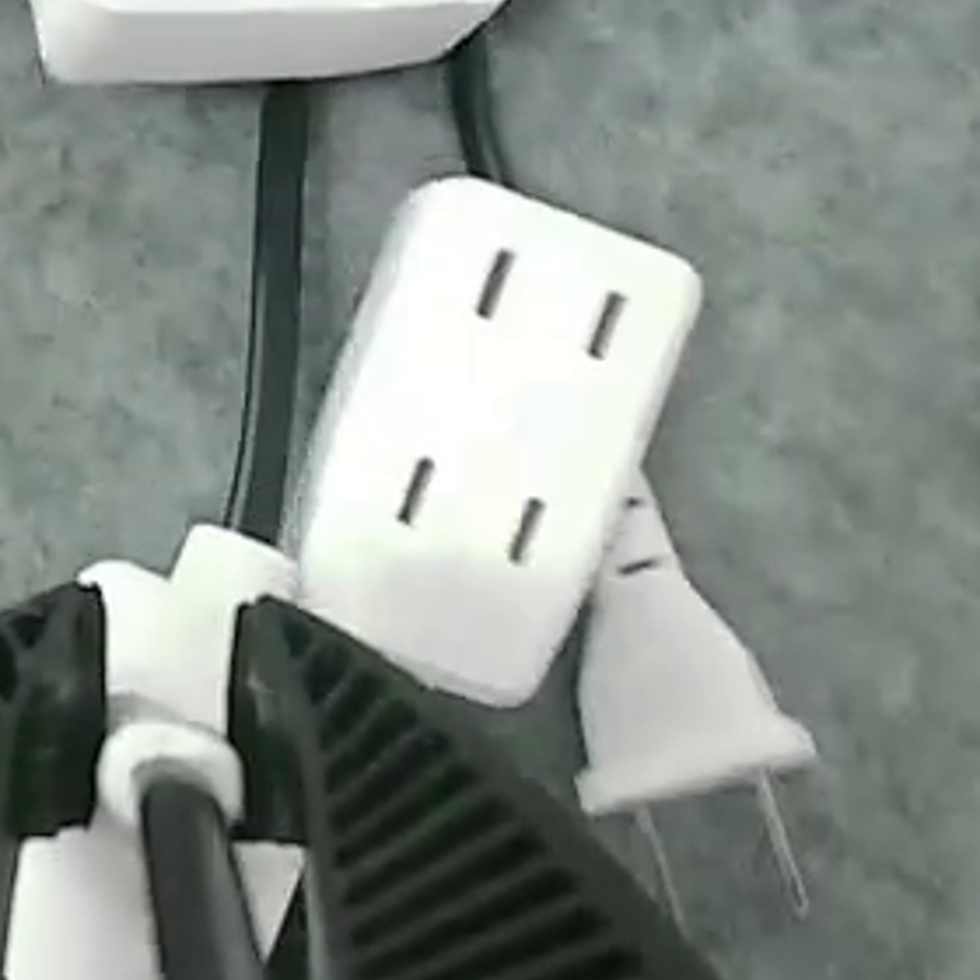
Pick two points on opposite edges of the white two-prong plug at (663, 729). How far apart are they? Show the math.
Real size: about 2.2 cm
Edges: (578, 784), (758, 668)
Size in the image = sqrt((758 - 578)^2 + (784 - 668)^2) = 214 px
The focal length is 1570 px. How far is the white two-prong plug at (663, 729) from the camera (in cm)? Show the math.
Distance = focal length * real size / size in the image = 1570 * 2.2 / 214 = 16.1 cm
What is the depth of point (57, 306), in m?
0.18
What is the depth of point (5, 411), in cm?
17.3
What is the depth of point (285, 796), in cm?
11.3
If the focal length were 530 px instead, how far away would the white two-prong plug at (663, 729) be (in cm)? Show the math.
Distance = focal length * real size / size in the image = 530 * 2.2 / 214 = 5.4 cm
